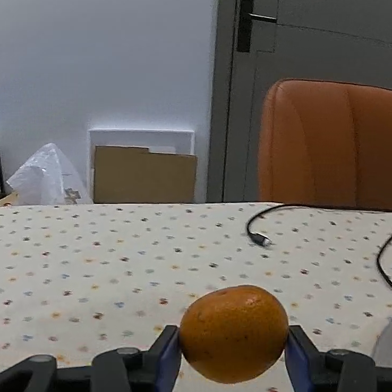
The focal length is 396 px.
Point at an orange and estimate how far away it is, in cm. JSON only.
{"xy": [234, 333], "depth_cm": 13.3}
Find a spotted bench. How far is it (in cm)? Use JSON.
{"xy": [38, 279], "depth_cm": 34.4}
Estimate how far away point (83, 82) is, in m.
1.502
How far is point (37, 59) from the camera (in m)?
1.429
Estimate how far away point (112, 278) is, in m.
0.356
